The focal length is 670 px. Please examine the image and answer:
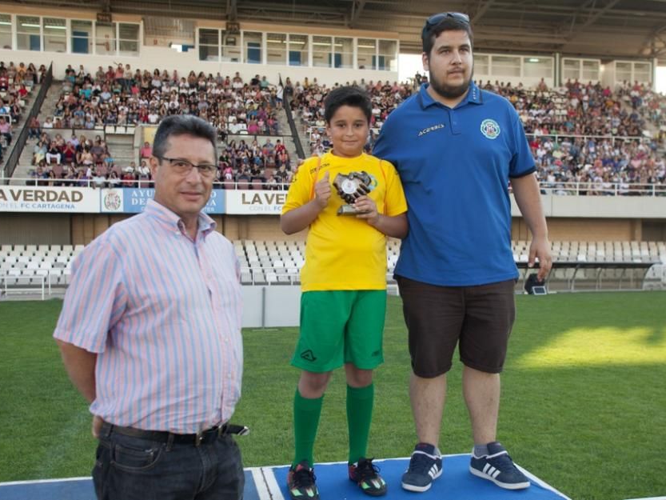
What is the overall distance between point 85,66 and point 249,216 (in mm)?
11305

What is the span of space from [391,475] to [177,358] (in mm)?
1774

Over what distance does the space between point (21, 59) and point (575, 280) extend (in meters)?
24.8

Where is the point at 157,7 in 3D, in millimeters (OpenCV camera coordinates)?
(-8098, -11161, 31068)

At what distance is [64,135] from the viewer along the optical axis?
25822 millimetres

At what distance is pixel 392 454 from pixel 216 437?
8.39ft

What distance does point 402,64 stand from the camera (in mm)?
35451

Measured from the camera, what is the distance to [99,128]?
26.2 m

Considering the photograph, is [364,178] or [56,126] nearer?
[364,178]

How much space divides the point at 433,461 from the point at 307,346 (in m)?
0.89

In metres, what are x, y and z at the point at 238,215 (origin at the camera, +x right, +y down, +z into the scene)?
(-3.59, -1.31, 25.58)

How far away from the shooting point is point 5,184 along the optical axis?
22.0 meters

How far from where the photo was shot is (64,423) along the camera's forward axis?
18.0 feet

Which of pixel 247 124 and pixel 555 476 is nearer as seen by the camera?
pixel 555 476

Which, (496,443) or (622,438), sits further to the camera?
(622,438)

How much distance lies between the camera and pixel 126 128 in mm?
26236

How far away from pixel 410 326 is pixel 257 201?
20.2 meters

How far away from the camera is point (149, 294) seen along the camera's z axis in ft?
6.75

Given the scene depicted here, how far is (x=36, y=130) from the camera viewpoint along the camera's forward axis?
24932 mm

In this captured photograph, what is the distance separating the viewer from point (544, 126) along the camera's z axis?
30923 mm

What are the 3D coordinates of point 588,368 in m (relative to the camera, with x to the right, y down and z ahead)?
(2.98, 1.38, 7.74)

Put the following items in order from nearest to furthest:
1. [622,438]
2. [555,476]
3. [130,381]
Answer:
1. [130,381]
2. [555,476]
3. [622,438]

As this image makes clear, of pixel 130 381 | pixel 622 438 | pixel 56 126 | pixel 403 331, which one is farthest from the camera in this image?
pixel 56 126
